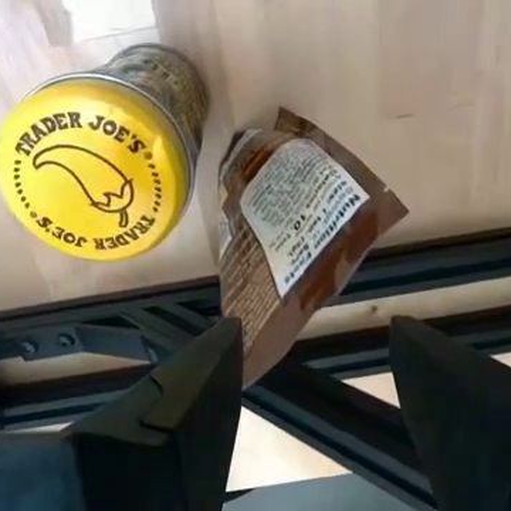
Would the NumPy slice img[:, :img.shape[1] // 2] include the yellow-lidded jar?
yes
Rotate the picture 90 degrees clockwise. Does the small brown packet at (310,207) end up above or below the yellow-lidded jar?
below
